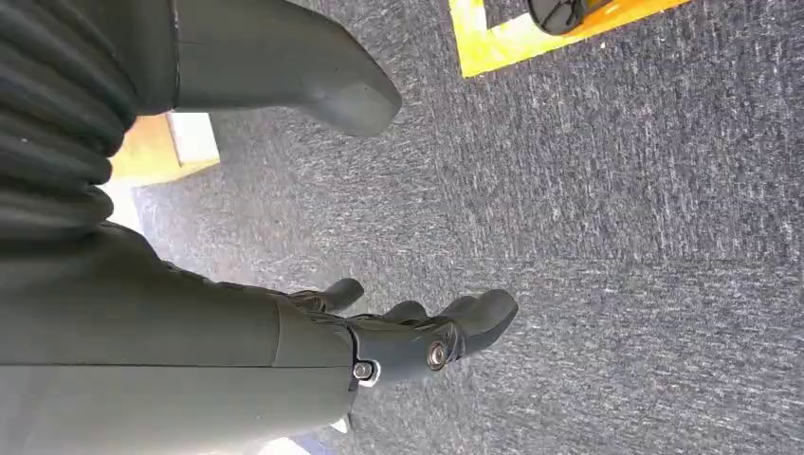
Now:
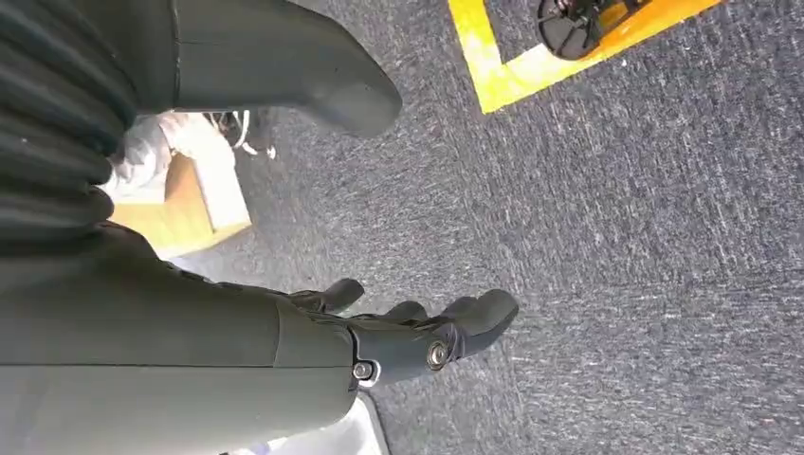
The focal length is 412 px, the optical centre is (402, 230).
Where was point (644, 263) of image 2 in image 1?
[593, 240]
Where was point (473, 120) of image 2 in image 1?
[452, 83]
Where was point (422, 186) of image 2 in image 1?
[396, 142]
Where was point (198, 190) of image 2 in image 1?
[166, 124]
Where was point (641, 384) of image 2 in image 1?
[575, 348]
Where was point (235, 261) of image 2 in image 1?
[201, 197]
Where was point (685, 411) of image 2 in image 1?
[609, 374]
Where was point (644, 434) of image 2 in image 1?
[571, 391]
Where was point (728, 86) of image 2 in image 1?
[693, 82]
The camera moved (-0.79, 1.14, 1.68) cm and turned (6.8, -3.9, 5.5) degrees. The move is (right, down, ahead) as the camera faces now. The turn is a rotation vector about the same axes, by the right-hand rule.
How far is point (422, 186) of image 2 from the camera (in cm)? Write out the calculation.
Same point in image 1: (396, 142)
Lens distortion: small
Corrected for the turn = (396, 142) rotated by (-6.8, 3.9, -5.5) degrees = (418, 192)
Parallax in y = 192 - 186 = 6 px, too small to triangulate
Depth by eye ≈ 83.6 cm
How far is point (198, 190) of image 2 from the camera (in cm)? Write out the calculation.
Same point in image 1: (166, 124)
Lens distortion: small
Corrected for the turn = (166, 124) rotated by (-6.8, 3.9, -5.5) degrees = (200, 198)
Parallax in y = 198 - 190 = 8 px, too small to triangulate
Depth by eye ≈ 147.4 cm
